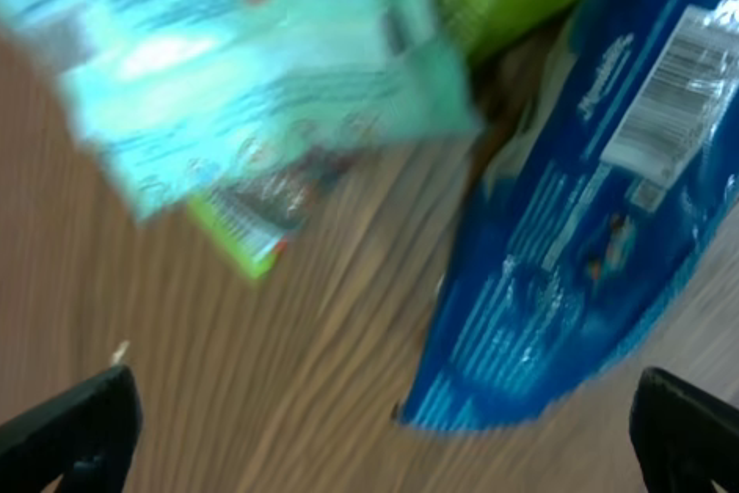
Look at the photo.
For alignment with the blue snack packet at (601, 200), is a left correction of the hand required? No
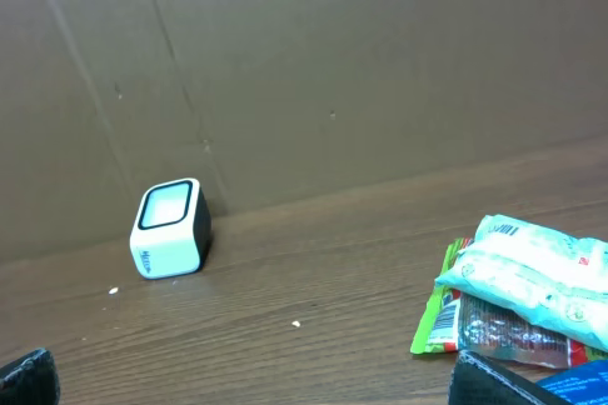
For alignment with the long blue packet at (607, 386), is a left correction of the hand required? No
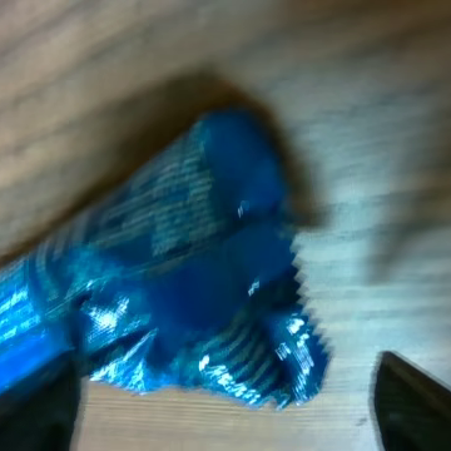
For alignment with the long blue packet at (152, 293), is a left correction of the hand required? Yes
